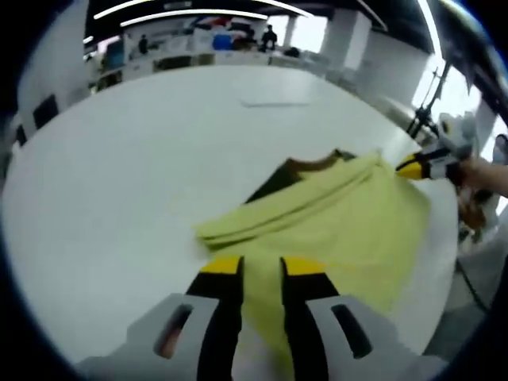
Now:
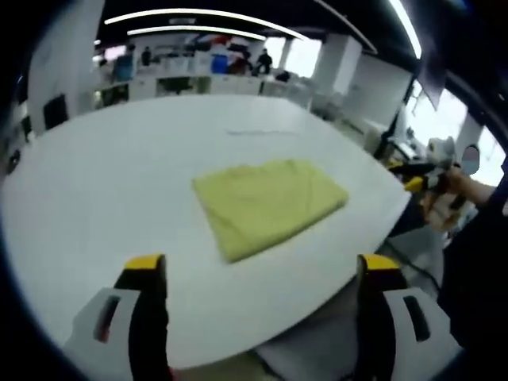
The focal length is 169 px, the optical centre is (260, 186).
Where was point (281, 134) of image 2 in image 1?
[322, 107]
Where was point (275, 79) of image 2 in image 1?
[283, 55]
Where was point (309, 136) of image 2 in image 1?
[354, 112]
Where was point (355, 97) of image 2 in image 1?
[368, 73]
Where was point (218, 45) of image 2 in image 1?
[218, 26]
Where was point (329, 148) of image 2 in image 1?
[379, 128]
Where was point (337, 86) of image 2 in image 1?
[349, 62]
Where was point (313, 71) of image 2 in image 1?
[321, 47]
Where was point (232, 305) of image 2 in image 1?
out of view
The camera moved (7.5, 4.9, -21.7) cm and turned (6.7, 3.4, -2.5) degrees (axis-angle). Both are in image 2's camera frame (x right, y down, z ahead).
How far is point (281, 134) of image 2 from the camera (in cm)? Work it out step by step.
Match in image 1: (322, 107)
Lens distortion: too large to triangulate
Depth by eye ≈ 68.7 cm
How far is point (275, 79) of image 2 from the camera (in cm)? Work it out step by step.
Match in image 1: (283, 55)
Lens distortion: too large to triangulate
Depth by eye ≈ 268.1 cm
